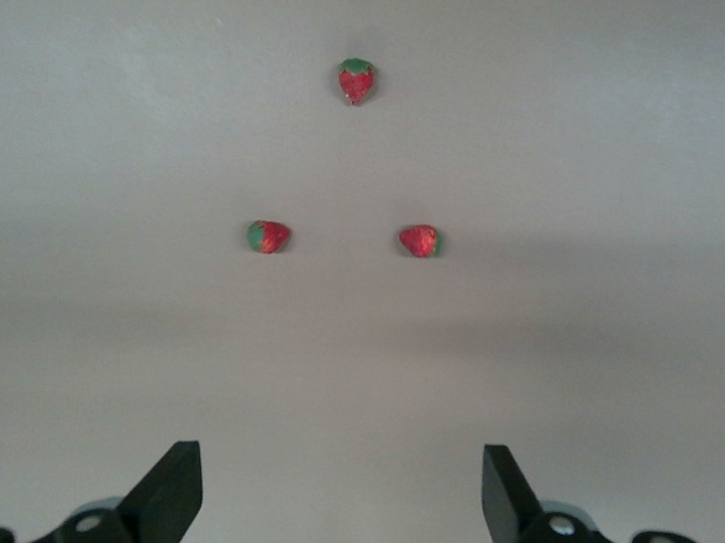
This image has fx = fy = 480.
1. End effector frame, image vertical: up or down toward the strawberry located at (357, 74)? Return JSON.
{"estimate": "up"}
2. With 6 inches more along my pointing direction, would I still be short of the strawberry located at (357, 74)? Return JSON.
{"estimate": true}
